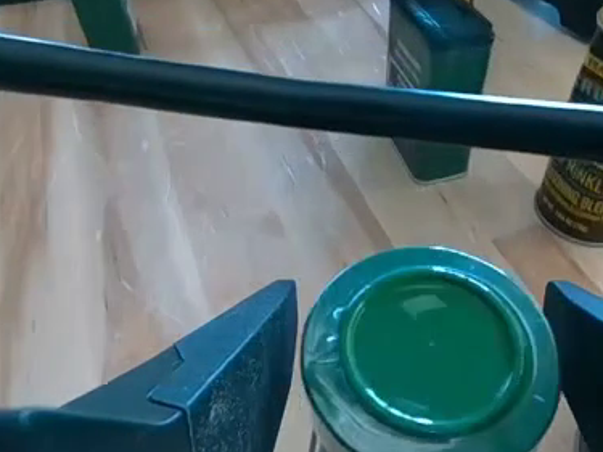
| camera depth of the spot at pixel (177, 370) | 7 centimetres |
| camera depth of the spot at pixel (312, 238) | 25 centimetres |
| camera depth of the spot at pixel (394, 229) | 25 centimetres |
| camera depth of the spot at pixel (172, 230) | 26 centimetres |
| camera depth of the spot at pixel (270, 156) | 29 centimetres |
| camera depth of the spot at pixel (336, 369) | 8 centimetres |
